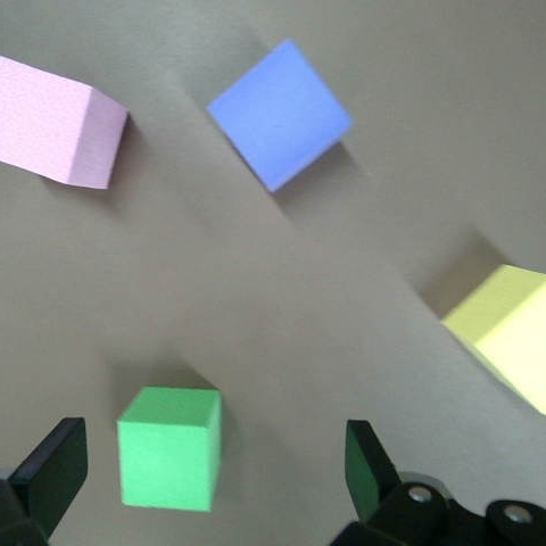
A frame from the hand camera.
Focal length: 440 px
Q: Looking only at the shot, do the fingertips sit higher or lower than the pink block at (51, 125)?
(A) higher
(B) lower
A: B
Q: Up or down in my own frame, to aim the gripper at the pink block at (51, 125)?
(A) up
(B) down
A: A
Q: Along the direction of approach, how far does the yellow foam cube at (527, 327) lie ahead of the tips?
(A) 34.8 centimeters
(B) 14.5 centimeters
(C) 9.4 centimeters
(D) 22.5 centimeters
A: C
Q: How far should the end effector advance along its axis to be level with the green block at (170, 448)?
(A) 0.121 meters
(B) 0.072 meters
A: A
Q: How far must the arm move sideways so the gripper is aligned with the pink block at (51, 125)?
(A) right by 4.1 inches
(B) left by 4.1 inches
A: B
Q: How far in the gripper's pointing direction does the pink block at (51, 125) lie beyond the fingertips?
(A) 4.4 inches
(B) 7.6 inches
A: A
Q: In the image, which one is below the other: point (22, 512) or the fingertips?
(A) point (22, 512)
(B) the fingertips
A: A
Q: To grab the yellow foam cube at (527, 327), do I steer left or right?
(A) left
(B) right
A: B
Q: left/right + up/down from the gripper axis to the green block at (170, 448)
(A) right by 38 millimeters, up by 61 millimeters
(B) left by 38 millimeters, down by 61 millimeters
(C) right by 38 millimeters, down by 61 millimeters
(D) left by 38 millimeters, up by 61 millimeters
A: B
